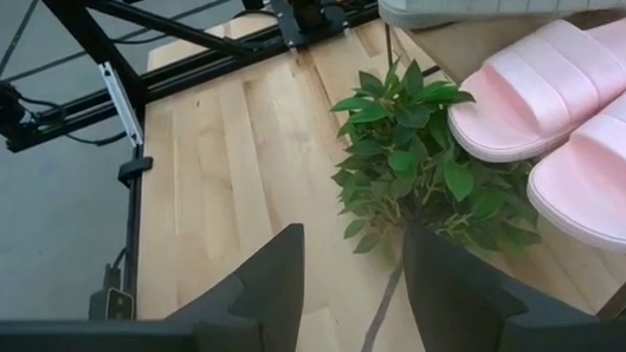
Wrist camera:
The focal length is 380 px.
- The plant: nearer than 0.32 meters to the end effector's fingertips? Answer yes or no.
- yes
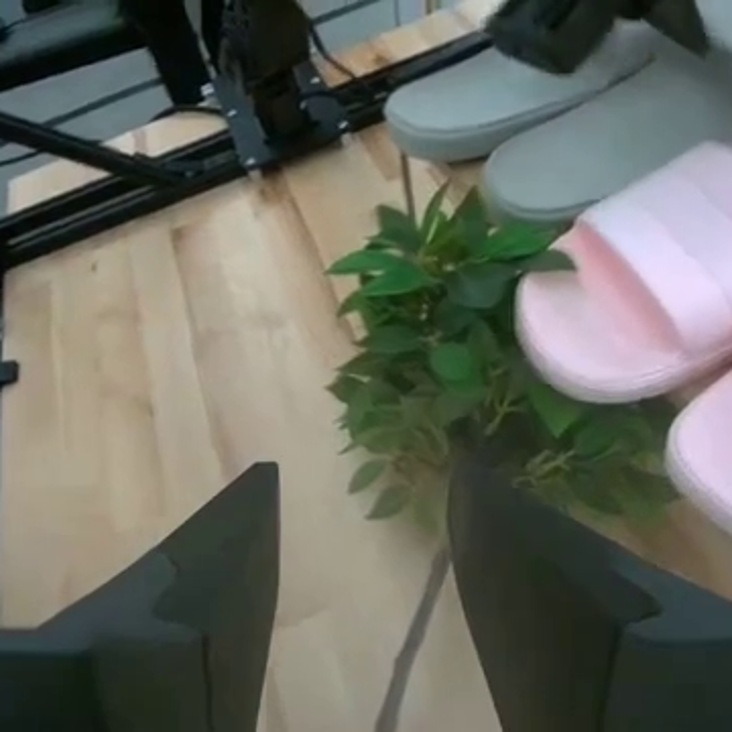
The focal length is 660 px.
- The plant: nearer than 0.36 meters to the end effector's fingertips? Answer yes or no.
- yes
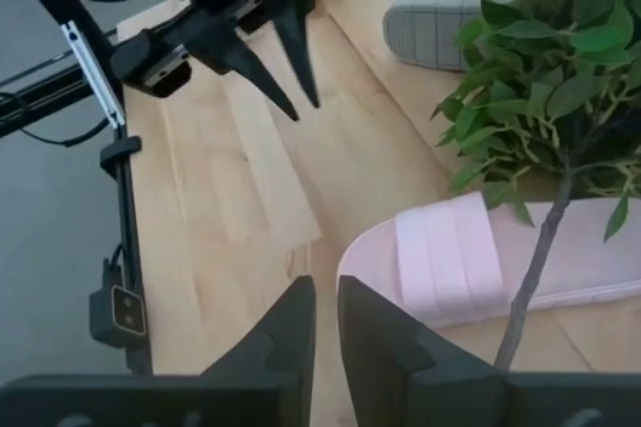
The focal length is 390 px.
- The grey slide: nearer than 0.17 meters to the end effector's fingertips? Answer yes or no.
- no
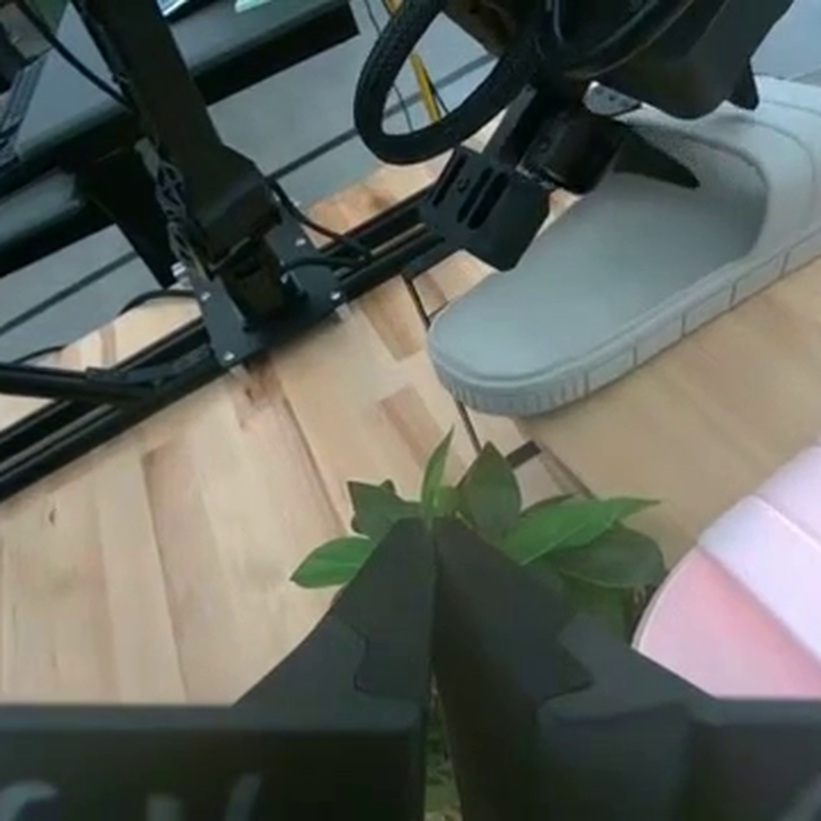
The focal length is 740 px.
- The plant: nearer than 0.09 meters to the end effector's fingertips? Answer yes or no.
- no
